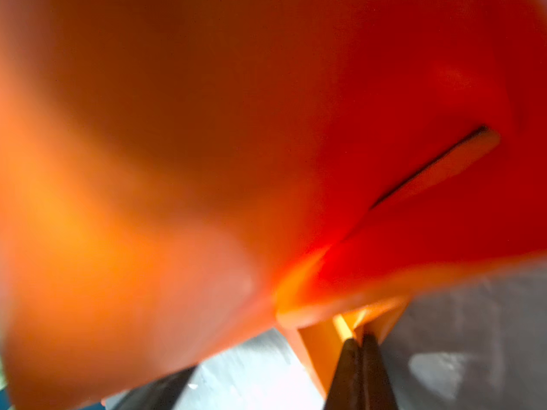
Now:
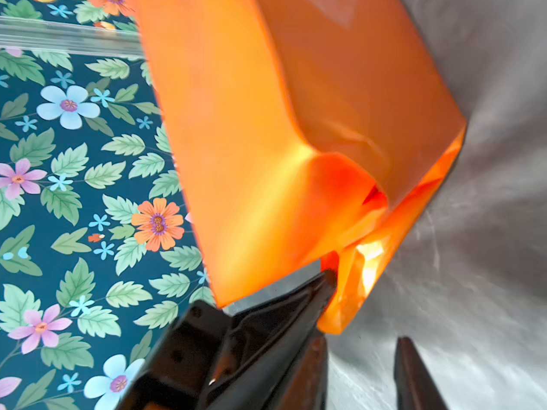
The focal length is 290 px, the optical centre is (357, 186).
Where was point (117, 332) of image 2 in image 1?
out of view
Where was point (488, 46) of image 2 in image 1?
out of view
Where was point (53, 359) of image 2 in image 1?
out of view
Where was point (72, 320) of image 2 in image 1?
out of view
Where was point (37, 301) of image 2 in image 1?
out of view
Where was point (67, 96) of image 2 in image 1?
out of view
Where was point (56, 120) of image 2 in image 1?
out of view
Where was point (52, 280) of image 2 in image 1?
out of view
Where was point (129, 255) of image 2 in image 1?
out of view
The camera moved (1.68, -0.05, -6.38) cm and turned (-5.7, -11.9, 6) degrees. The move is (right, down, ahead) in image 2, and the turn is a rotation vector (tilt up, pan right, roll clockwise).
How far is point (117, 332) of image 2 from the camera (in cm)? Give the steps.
Match in image 1: out of view, so can't triangulate
Depth ≈ 53.1 cm
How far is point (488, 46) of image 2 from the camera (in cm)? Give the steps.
Match in image 1: out of view, so can't triangulate
Depth ≈ 9.6 cm
